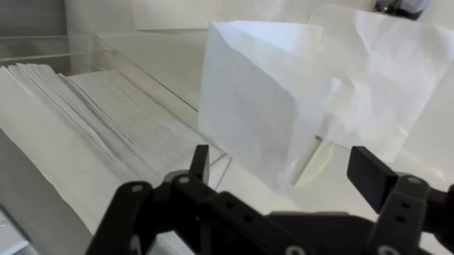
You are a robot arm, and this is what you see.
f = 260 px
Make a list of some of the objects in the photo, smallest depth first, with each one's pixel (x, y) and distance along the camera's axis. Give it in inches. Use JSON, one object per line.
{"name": "white paper sheet", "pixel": [382, 71], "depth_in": 9.4}
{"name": "white paper sheet", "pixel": [426, 153], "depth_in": 9.6}
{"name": "stack of white paper", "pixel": [138, 139], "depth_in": 12.4}
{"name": "clear plastic tray", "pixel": [67, 55], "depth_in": 19.2}

